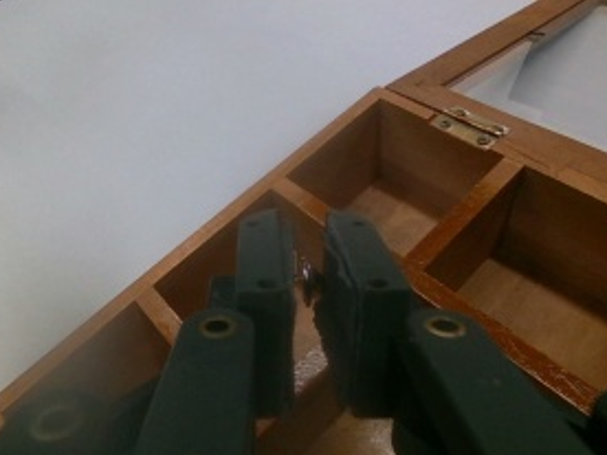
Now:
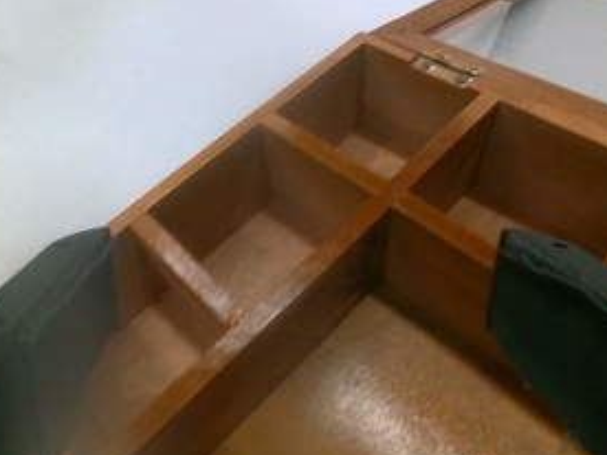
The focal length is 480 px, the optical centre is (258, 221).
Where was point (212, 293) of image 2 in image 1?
hidden
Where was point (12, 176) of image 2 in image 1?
[29, 227]
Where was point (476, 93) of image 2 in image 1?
[499, 156]
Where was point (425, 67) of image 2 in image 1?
[445, 125]
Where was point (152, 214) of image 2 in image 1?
[159, 289]
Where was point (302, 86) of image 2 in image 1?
[315, 148]
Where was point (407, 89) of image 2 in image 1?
[427, 146]
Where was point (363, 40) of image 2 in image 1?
[380, 96]
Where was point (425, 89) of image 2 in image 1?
[445, 147]
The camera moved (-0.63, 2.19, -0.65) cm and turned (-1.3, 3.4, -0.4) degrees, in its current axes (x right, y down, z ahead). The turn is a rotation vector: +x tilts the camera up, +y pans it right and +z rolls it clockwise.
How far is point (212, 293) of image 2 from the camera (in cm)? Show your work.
Same point in image 1: hidden, so can't triangulate
Depth ~ 14.7 cm
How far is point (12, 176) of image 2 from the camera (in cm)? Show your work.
Same point in image 1: (29, 227)
Lens distortion: small
Without the rotation = (29, 227) rotated by (1.3, -3.4, 0.4) degrees = (-7, 214)
Disparity in y = 214 - 176 = 38 px
Pixels from centre = 214 - 221 = -7 px
Depth = (focal length * move down - pixels from centre * move ahead) / disparity = (480 * 2.19 - (-7) * (-0.65)) / 38 = (1051.2 - 4.55) / 38 = 1046.65 / 38 = 27.5 cm
